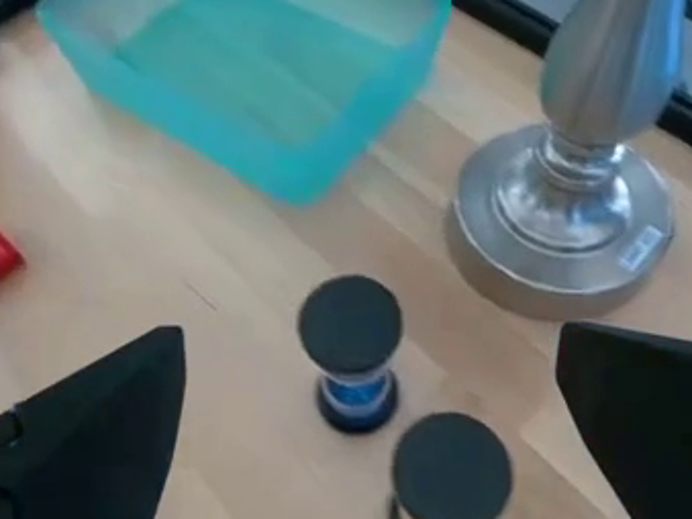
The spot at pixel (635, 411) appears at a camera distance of 0.088 meters.
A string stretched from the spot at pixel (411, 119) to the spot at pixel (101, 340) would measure 0.263 meters.
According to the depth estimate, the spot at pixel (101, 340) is 0.403 meters from the camera.
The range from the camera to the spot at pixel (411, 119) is 0.485 meters.
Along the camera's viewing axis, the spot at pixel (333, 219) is 0.443 meters out.
